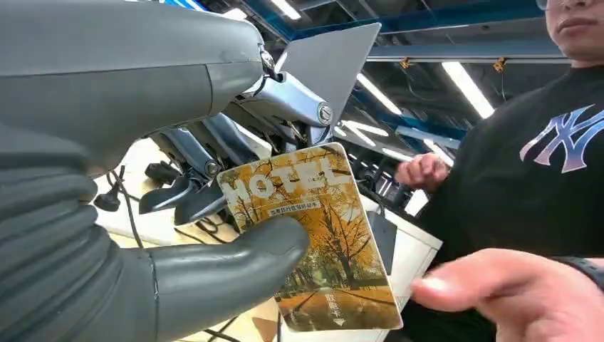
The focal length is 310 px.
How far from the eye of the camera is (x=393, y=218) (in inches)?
16.31

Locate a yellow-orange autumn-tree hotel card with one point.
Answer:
(313,227)

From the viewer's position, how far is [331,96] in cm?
51.3

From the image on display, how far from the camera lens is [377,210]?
0.400 m
